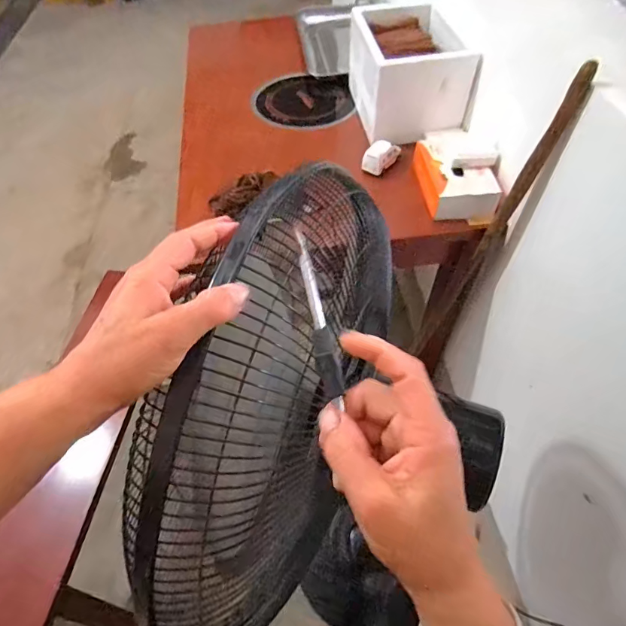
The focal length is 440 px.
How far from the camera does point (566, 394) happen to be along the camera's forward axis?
2.771 feet

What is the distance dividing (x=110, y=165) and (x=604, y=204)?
2.155 m

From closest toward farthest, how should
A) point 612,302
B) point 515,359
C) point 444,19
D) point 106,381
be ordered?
point 106,381 < point 612,302 < point 515,359 < point 444,19

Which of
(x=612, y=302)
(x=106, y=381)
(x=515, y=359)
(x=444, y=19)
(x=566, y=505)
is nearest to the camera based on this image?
(x=106, y=381)

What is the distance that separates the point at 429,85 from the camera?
0.995 m

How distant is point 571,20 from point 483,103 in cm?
22.4

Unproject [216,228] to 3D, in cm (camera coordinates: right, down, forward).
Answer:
(-6.5, -5.7, 29.4)

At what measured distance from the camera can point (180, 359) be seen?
10.13 inches

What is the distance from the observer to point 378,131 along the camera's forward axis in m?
1.061

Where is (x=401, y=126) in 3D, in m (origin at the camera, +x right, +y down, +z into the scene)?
(0.208, -0.445, 1.063)

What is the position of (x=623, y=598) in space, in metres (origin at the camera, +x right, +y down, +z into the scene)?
(0.480, 0.443, 0.703)

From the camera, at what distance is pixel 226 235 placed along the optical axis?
0.298 m

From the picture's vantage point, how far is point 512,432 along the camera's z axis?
0.996 m

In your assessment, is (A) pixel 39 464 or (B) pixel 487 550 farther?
(B) pixel 487 550

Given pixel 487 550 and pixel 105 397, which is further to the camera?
pixel 487 550

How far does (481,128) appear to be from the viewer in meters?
1.100

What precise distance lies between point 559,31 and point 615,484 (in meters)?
0.907

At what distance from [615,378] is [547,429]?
192 millimetres

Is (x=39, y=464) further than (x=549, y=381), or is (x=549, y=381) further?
(x=549, y=381)

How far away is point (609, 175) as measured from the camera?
0.687 meters

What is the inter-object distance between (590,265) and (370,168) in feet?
1.583

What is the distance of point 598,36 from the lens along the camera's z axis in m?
0.914

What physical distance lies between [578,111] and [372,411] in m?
0.682
